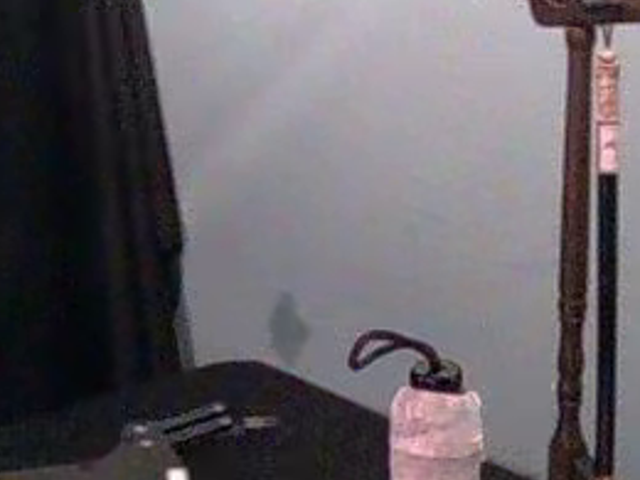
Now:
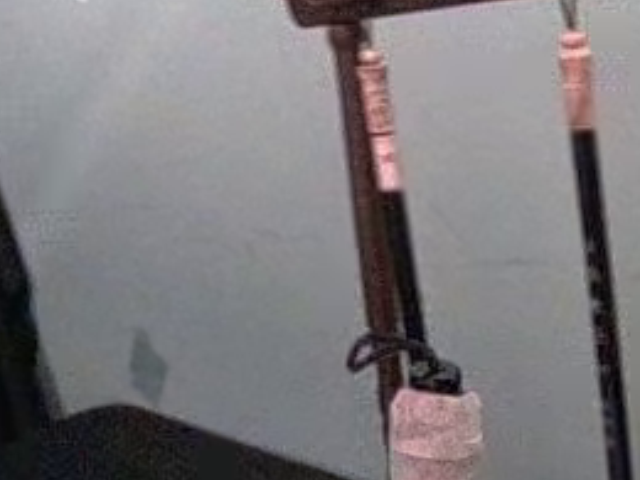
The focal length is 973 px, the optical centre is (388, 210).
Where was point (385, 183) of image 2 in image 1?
[603, 165]
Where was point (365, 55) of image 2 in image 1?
[602, 54]
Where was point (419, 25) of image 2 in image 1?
[612, 43]
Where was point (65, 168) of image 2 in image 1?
[239, 140]
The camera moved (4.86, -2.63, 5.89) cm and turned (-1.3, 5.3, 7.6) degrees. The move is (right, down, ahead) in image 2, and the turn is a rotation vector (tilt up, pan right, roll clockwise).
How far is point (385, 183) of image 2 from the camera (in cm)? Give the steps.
Match in image 1: (603, 165)
Lens distortion: small
Corrected for the turn = (603, 165) rotated by (1.3, -5.3, -7.6) degrees = (502, 122)
Shift in x = 502 − 385 = 117 px
Pixels from centre = 502 − 388 = 114 px
Depth = (focal length × move right − pixels from centre × move ahead) ÷ shift = (973 × 4.86 − 114 × 5.89) ÷ 117 = (4728.78 − 671.46) ÷ 117 = 4057.32 ÷ 117 = 34.7 cm
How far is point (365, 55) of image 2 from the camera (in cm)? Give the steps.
Match in image 1: (602, 54)
Lens distortion: small
Corrected for the turn = (602, 54) rotated by (1.3, -5.3, -7.6) degrees = (487, 13)
Shift in x = 487 − 365 = 122 px
Pixels from centre = 487 − 388 = 99 px
Depth = (focal length × move right − pixels from centre × move ahead) ÷ shift = (973 × 4.86 − 99 × 5.89) ÷ 122 = (4728.78 − 583.11) ÷ 122 = 4145.67 ÷ 122 = 34.0 cm
